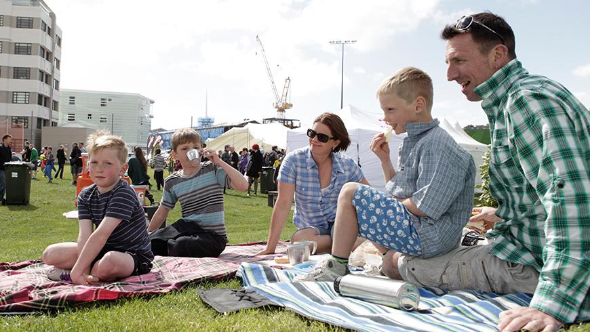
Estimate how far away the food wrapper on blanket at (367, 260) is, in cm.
397.7
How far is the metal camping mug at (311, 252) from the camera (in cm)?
398.4
